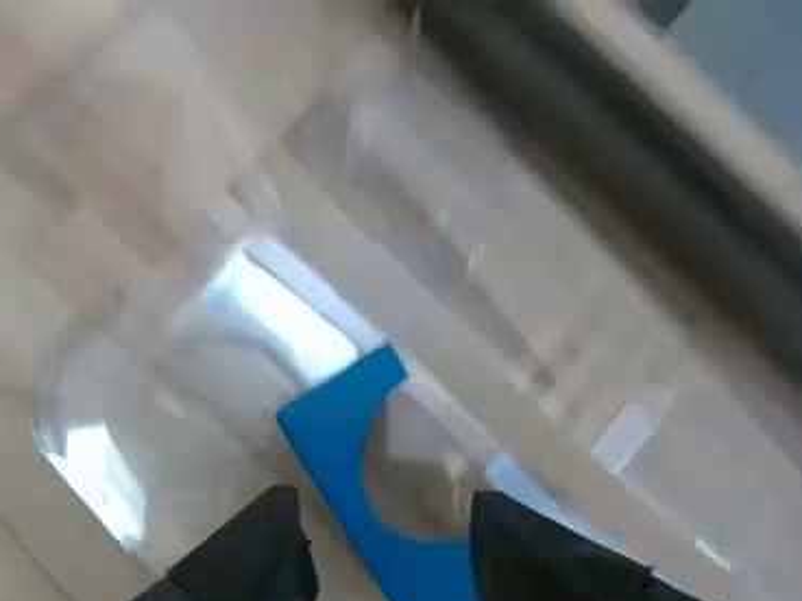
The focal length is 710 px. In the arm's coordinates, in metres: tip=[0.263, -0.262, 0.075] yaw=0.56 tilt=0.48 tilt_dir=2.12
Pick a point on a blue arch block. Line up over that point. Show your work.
Blue arch block: pixel (356, 471)
Spot straight below the gripper: (369, 506)
Error right in the image ~ -0.002 m
Error up in the image ~ 0.007 m
Image right, in the arm's axes = (cos(yaw), sin(yaw)) = (cos(0.56), sin(0.56)) = (0.847, 0.531)
Image up, in the arm's axes = (-sin(yaw), cos(yaw)) = (-0.531, 0.847)
Move = error right * image right + error up * image up = -0.002 * (0.847, 0.531) + 0.007 * (-0.531, 0.847) = (-0.005, 0.005) m
New position = tip + move = (0.263, -0.262) + (-0.005, 0.005) = (0.258, -0.257) m
Length of the move = sqrt((-0.005)**2 + 0.005**2) = 0.007 m
Lined up before the move (within 0.02 m)? 0.007 < 0.02, so yes
